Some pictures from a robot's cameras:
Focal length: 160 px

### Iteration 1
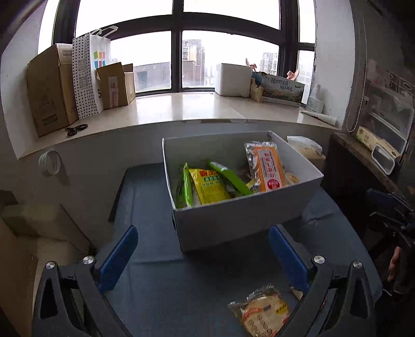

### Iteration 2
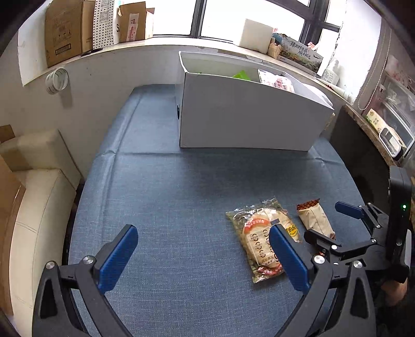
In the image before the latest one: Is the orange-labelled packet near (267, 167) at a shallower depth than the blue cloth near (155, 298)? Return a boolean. false
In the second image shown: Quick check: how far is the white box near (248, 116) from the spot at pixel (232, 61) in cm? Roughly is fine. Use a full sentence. As the crow flies, the white box near (248, 116) to the spot at pixel (232, 61) is 21 cm.
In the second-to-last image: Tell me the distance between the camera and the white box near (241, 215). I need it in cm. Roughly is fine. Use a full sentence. The camera is separated from the white box near (241, 215) by 23 cm.
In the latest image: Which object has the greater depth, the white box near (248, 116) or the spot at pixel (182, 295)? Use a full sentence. For the white box near (248, 116) versus the spot at pixel (182, 295), the deeper object is the white box near (248, 116).
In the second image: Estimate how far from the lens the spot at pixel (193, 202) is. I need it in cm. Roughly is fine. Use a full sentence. The range from the camera to the spot at pixel (193, 202) is 19 cm.
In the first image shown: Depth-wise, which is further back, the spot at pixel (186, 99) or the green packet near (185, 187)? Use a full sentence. Between the spot at pixel (186, 99) and the green packet near (185, 187), the greater distance from the camera belongs to the spot at pixel (186, 99).
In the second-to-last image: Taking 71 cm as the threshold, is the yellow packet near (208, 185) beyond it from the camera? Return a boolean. false
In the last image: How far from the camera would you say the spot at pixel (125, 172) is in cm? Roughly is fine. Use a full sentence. The distance from the camera to the spot at pixel (125, 172) comes out to 20 cm.
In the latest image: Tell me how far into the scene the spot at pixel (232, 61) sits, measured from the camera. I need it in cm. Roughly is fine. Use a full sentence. The depth at the spot at pixel (232, 61) is 30 cm.
